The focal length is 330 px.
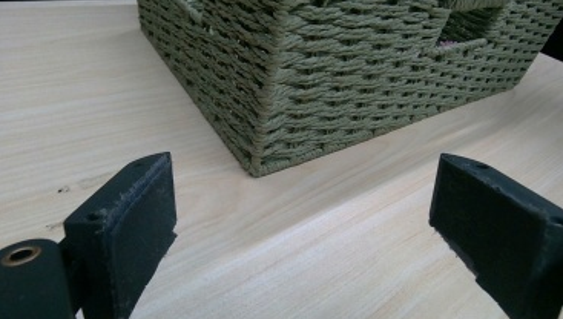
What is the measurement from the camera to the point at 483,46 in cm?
30.2

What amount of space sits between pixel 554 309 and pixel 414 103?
0.790ft

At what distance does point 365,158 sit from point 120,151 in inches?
7.14

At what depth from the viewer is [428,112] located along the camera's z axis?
1.041 ft

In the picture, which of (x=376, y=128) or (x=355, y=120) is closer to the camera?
(x=355, y=120)

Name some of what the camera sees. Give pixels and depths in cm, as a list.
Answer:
- basket [348,74]: 21.8 cm

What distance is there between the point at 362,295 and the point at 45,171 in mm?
203

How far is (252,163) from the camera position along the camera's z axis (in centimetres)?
22.1

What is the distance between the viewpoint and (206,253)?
0.18 meters

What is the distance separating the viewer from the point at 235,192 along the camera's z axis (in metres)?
0.22

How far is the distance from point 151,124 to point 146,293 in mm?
132

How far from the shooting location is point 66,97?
0.846ft

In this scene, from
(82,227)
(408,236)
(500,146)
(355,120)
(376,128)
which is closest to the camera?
(82,227)

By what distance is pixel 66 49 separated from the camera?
0.31 metres

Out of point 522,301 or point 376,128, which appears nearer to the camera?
point 522,301

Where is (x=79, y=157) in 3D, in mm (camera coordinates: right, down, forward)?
(-134, -2, 216)

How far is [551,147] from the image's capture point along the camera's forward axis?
1.057 feet

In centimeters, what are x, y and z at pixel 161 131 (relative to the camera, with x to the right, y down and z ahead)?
(-9.0, -2.1, 24.8)
